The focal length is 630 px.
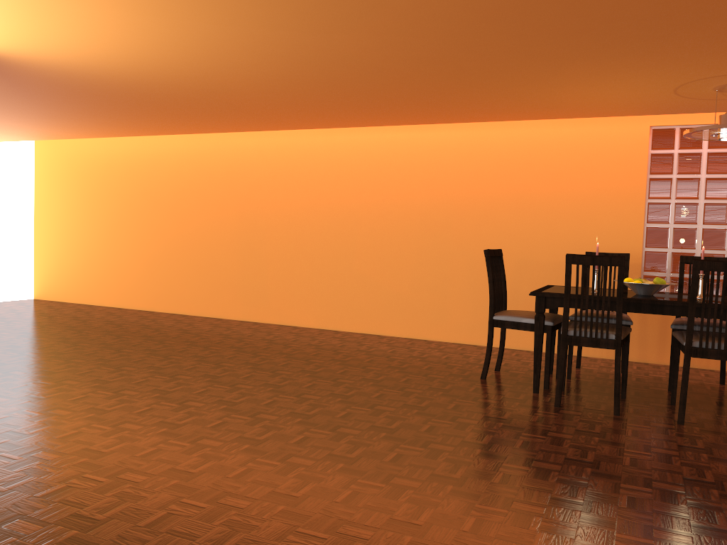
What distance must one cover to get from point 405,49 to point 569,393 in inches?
82.4

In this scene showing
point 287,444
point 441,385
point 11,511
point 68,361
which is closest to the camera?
point 11,511

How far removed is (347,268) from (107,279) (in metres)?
2.84

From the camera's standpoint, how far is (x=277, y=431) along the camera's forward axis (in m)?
2.72

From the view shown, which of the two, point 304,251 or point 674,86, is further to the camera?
point 304,251

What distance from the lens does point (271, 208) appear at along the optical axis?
19.2ft

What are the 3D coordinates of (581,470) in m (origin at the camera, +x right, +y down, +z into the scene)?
(0.82, 0.75, 2.37)

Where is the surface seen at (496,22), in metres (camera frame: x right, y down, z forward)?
(0.53, -0.99, 2.48)

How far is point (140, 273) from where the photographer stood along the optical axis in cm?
653

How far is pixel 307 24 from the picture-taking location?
102 inches

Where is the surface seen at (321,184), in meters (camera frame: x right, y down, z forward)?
(-0.38, -0.78, 5.63)

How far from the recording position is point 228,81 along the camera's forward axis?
11.9ft

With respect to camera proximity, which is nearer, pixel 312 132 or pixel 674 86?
pixel 674 86

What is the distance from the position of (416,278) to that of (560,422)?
2.44 m

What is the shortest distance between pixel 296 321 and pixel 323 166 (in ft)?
4.71

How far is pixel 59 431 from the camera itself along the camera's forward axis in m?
2.62

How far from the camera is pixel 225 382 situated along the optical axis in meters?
3.55

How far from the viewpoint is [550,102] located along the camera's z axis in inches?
153

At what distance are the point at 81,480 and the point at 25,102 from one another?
3.36 meters

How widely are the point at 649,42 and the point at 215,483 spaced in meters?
2.46

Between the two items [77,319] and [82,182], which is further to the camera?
[82,182]

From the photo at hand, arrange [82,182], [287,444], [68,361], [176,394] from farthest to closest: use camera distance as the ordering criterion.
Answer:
[82,182], [68,361], [176,394], [287,444]

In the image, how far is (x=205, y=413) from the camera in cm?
294
